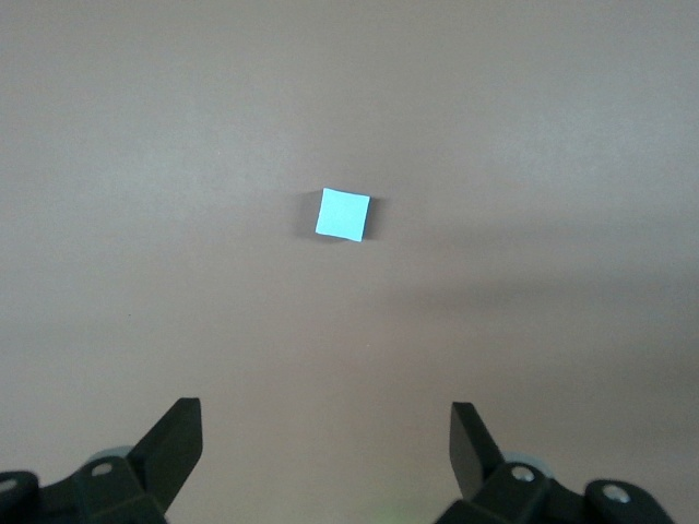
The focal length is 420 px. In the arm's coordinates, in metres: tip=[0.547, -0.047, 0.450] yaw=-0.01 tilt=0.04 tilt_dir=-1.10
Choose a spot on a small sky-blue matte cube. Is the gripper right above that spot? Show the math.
Small sky-blue matte cube: at (343, 210)
Going straight down, the gripper lands at: (340, 271)
Gap right in the image ≈ 0.006 m
Gap up in the image ≈ 0.087 m
Image right, in the arm's axes = (cos(yaw), sin(yaw)) = (cos(-0.01), sin(-0.01)) = (1.000, -0.010)
Image up, in the arm's axes = (-sin(yaw), cos(yaw)) = (0.010, 1.000)
Move = gap right * image right + gap up * image up = 0.006 * (1.000, -0.010) + 0.087 * (0.010, 1.000) = (0.007, 0.087) m
New position = tip + move = (0.547, -0.047) + (0.007, 0.087) = (0.554, 0.040) m
Length of the move = sqrt(0.007^2 + 0.087^2) = 0.087 m
Lined up (within 0.02 m)? 0.087 >= 0.02, so no
